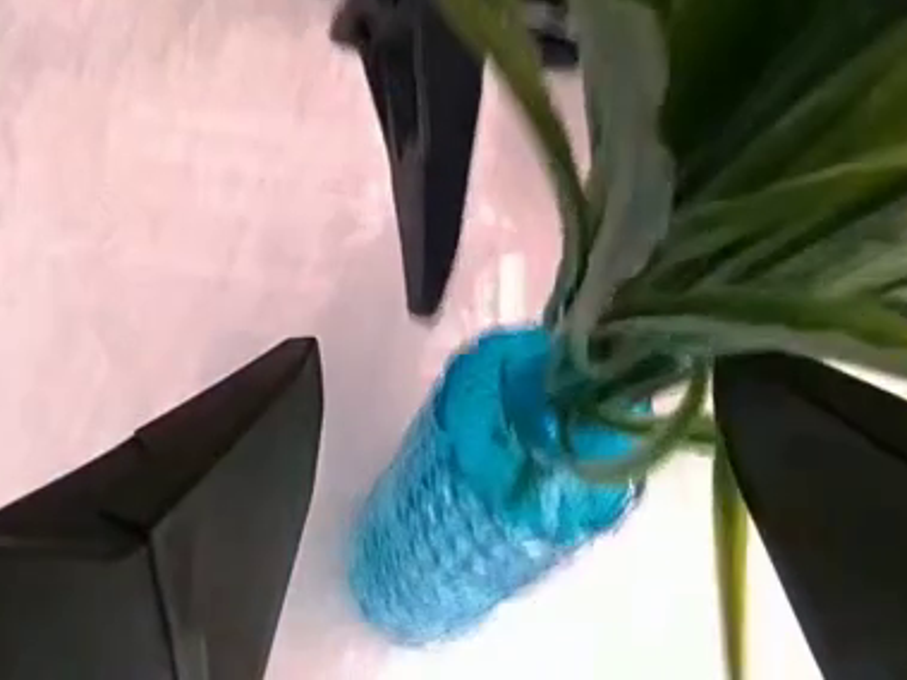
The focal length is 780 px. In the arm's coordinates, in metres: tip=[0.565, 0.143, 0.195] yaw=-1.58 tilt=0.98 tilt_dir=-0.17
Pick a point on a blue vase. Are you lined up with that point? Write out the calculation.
Blue vase: pixel (479, 513)
Spot straight below the gripper: (338, 607)
Error right in the image ≈ 0.016 m
Error up in the image ≈ 0.001 m
Image right, in the arm's axes = (cos(yaw), sin(yaw)) = (cos(-1.58), sin(-1.58)) = (-0.009, -1.000)
Image up, in the arm's axes = (-sin(yaw), cos(yaw)) = (1.000, -0.009)
Move = error right × image right + error up × image up = 0.016 × (-0.009, -1.000) + 0.001 × (1.000, -0.009) = (0.001, -0.016) m
Target = tip + move = (0.565, 0.143) + (0.001, -0.016) = (0.566, 0.127) m
Distance to move = √(0.001² + (-0.016)²) = 0.016 m
Lined up (within 0.02 m)? 0.016 < 0.02, so yes
